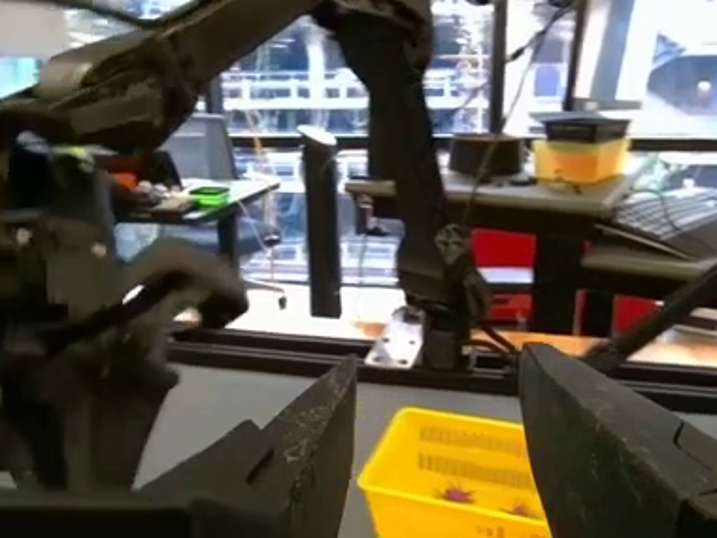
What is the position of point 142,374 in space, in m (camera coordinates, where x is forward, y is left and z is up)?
(0.269, 0.095, -0.046)

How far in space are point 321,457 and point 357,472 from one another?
47.9cm

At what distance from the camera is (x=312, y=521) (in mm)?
69

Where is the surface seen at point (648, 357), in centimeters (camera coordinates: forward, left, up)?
(73.3, -35.2, -10.8)

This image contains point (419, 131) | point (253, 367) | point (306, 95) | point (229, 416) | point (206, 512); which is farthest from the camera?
point (306, 95)

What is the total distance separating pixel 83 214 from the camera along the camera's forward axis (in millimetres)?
298

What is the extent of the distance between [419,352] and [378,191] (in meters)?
0.471

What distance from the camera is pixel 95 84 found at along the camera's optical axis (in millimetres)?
325

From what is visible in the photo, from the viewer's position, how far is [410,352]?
0.723m

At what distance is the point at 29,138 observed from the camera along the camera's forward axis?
0.981ft

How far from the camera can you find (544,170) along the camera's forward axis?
1.111 meters

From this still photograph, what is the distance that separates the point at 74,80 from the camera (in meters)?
0.327

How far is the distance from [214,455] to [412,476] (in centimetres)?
47.3

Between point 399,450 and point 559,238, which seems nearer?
point 399,450

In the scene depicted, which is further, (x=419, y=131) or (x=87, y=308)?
(x=419, y=131)

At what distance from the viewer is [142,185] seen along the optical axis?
238.4cm

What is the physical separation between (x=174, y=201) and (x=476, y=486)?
1.927 m

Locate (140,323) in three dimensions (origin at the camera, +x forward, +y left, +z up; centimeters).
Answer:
(26.8, 9.5, -2.4)

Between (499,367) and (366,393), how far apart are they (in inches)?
6.07

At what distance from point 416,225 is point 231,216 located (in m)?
1.936

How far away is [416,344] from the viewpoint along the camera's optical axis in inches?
29.08

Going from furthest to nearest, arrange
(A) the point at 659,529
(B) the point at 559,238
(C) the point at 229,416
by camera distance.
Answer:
(B) the point at 559,238
(C) the point at 229,416
(A) the point at 659,529

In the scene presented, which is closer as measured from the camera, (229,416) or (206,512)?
(206,512)
